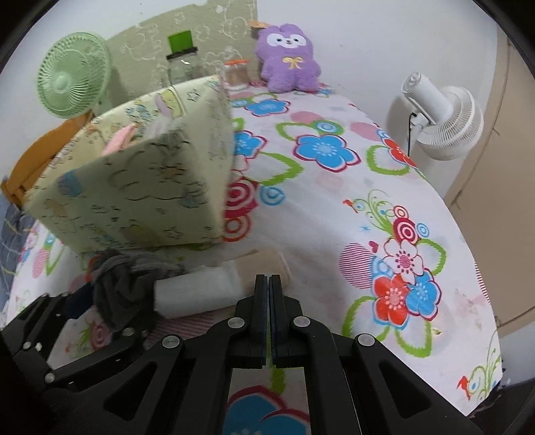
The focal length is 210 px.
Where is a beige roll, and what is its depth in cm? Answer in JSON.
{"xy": [264, 264], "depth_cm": 13.6}
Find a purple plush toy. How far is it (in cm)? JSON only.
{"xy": [288, 59], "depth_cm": 32.9}
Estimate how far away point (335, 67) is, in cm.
44.0
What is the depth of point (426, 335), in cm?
10.1
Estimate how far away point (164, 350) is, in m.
0.058
